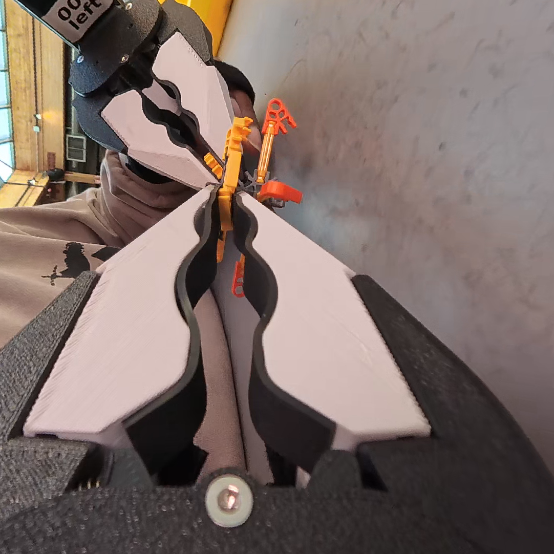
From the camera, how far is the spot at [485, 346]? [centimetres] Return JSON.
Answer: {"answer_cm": 10.0}
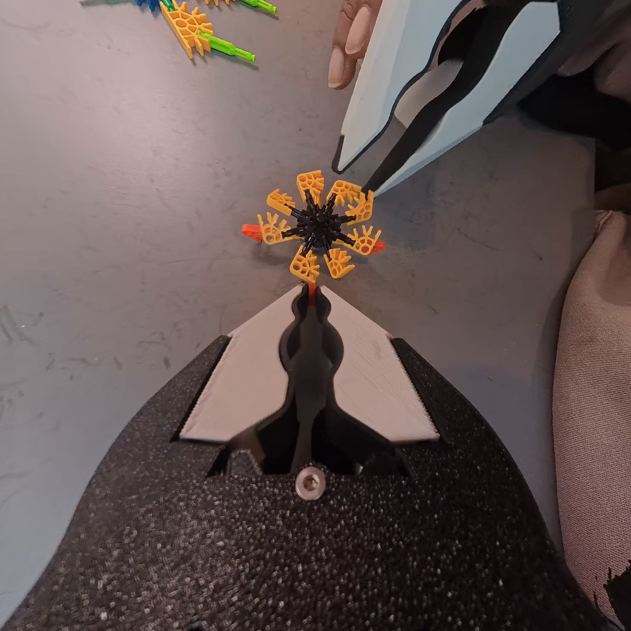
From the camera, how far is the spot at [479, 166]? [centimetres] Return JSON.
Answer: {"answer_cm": 20.6}
